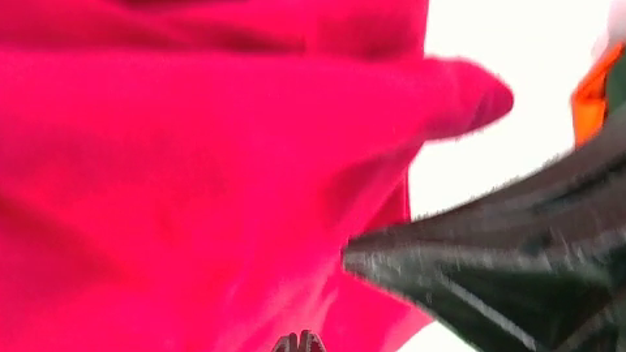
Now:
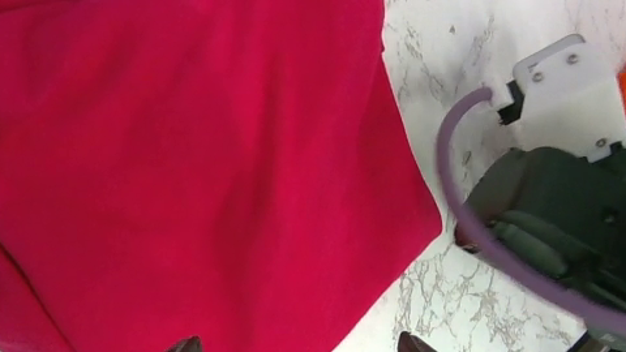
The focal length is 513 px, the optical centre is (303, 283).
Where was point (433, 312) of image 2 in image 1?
hidden
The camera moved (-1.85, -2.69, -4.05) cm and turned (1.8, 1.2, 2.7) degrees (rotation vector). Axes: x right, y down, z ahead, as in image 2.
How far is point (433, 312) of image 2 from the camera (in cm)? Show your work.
Same point in image 1: hidden, so can't triangulate
Estimated depth: about 35.9 cm
